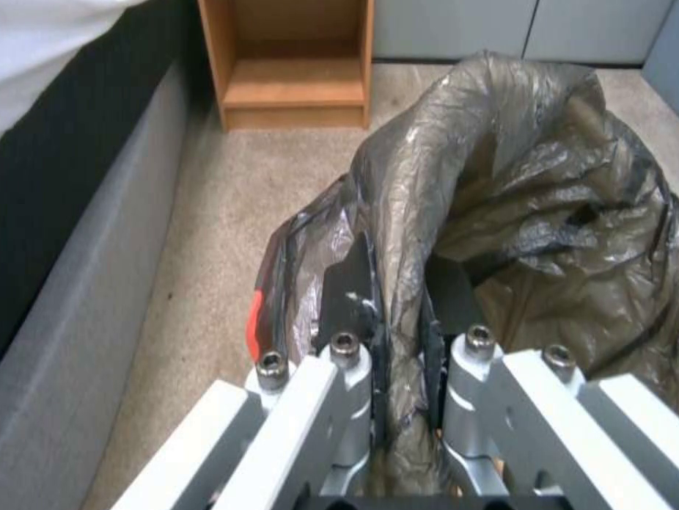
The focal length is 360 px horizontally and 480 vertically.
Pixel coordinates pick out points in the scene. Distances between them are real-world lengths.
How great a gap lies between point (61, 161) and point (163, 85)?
1.253ft

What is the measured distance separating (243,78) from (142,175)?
441 millimetres

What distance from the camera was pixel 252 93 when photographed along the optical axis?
0.958 meters

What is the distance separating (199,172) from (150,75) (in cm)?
22.0

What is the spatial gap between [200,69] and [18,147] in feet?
2.738

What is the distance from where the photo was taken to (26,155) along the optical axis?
1.296 ft

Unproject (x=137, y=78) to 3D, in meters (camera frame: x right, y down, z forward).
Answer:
(-0.361, -0.237, 0.640)

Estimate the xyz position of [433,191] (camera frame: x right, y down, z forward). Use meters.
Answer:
(0.033, -0.017, 0.127)

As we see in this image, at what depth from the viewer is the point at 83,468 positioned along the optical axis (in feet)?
1.571

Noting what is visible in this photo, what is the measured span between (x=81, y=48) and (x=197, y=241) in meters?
0.346

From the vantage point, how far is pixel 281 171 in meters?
0.889

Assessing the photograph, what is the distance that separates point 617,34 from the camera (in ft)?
3.778

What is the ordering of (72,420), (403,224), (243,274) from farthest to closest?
(243,274) → (72,420) → (403,224)

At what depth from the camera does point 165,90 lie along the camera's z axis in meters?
0.795

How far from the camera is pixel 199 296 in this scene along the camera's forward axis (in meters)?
0.679

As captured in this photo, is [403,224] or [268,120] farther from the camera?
[268,120]

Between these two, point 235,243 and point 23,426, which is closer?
point 23,426

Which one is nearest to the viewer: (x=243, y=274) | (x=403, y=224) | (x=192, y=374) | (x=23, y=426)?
(x=403, y=224)

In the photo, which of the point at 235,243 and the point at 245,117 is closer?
the point at 235,243

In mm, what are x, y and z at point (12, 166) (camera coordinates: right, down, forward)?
(-346, -70, 376)

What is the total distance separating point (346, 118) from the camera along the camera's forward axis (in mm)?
984

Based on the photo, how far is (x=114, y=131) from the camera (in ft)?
1.860

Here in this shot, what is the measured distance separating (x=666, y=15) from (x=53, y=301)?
165.0 cm
